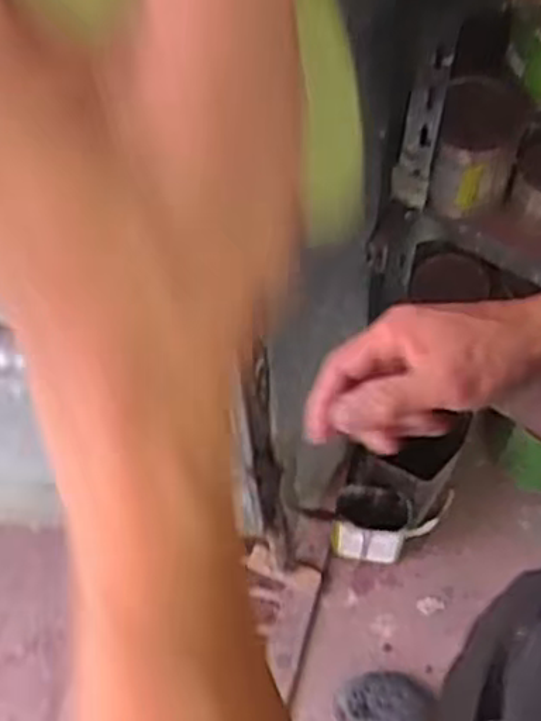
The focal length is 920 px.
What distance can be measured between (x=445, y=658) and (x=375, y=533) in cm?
24.0

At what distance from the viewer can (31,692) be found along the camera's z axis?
1493mm

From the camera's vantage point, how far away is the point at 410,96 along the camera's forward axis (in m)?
0.88

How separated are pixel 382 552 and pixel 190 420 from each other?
4.400ft

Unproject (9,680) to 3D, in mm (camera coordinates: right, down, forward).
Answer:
(-408, 501, 1498)

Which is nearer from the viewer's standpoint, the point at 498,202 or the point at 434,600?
the point at 498,202

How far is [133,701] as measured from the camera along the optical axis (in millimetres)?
210

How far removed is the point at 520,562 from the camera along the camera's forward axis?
1.57m

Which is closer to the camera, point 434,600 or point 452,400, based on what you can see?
point 452,400

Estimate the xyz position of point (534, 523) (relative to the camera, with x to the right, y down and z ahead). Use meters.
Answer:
(0.463, 0.284, 1.608)

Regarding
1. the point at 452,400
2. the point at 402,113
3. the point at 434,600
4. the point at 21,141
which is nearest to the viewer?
the point at 21,141

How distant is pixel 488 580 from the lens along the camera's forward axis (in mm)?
1541

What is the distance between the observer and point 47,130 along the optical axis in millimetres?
147

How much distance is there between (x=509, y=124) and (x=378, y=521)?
68.7cm

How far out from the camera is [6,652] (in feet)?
4.97

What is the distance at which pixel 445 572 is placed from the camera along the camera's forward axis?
60.99 inches

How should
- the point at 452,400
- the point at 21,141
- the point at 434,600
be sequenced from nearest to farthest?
the point at 21,141, the point at 452,400, the point at 434,600

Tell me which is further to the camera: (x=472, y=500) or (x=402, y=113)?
(x=472, y=500)

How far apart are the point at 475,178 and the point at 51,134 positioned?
81.1 cm

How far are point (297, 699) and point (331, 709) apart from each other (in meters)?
0.05

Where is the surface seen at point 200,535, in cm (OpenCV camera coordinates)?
(-1.4, 3.6, 19.4)

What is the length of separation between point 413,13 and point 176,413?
707 millimetres

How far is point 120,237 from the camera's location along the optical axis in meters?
0.16
